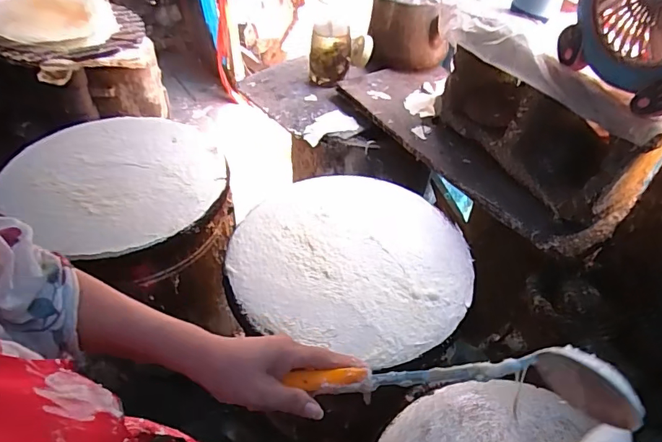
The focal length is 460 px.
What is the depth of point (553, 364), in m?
0.37
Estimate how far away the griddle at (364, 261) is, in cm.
70.4
